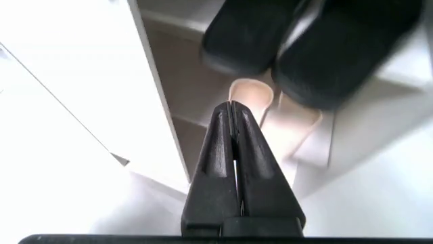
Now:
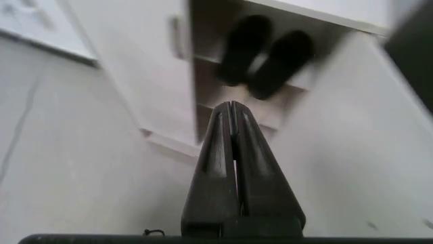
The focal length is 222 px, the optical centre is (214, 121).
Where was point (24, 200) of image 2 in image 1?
out of view
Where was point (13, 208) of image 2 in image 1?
out of view
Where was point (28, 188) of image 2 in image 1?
out of view
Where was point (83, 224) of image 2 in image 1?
out of view
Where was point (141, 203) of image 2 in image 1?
out of view
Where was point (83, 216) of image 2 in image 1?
out of view
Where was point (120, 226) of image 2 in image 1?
out of view
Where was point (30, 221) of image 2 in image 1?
out of view
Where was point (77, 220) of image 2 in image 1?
out of view
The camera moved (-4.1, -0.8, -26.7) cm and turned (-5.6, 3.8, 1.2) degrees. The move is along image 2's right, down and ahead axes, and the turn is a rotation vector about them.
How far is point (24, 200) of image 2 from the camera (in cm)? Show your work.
Same point in image 1: out of view, so can't triangulate
Depth by eye ≈ 95.8 cm
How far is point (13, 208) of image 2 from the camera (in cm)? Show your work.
Same point in image 1: out of view, so can't triangulate
Depth by eye ≈ 94.4 cm
